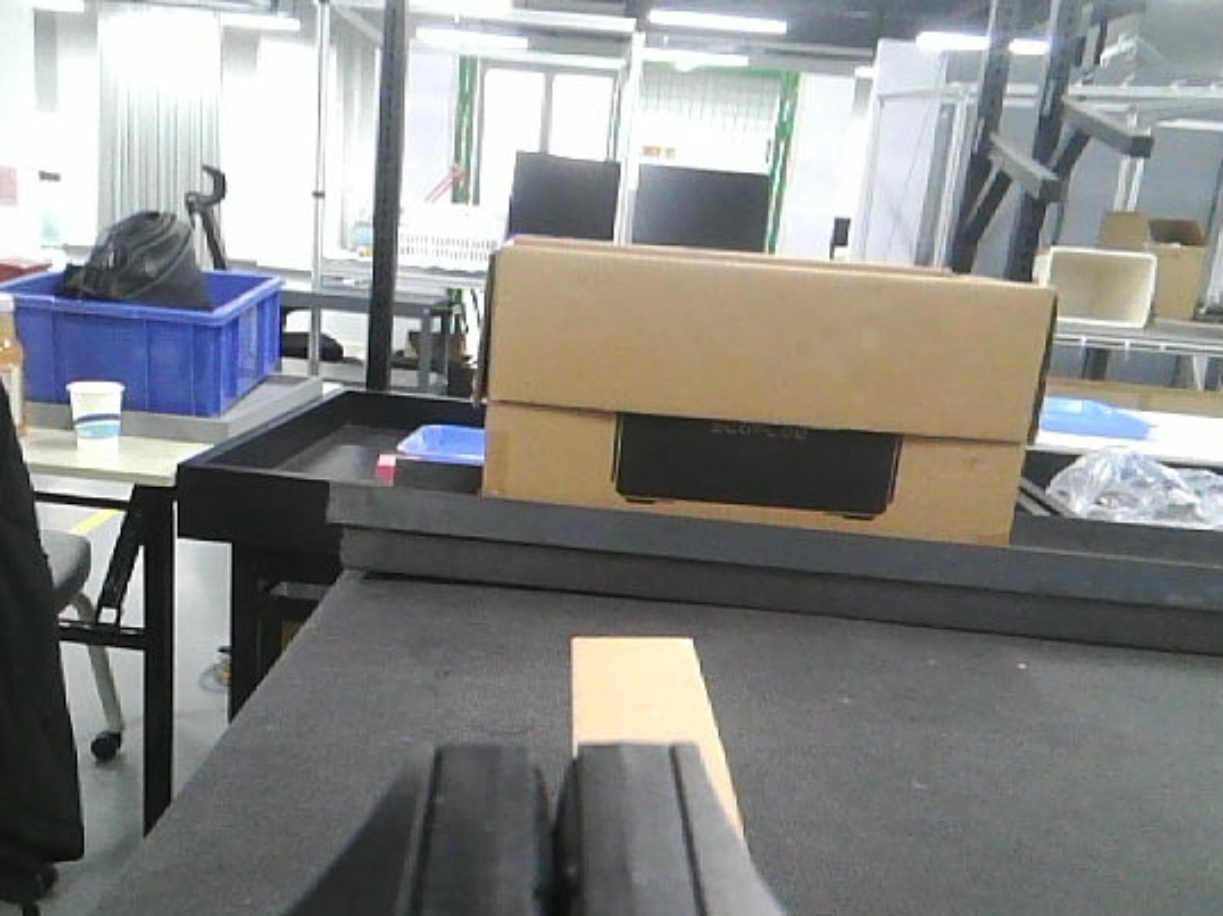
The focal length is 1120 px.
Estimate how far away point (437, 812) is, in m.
0.092
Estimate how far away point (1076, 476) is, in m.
1.367
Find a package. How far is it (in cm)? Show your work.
Position in the image: (828, 396)
Opposite edges: (485, 362), (1033, 414)
Size in the image = sqrt((1033 - 485)^2 + (414 - 362)^2) = 550 px
Actual size: about 46.8 cm
Depth = focal length * actual size / size in the image = 1120 * 46.8 / 550 = 95.3 cm
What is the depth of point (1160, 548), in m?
1.056
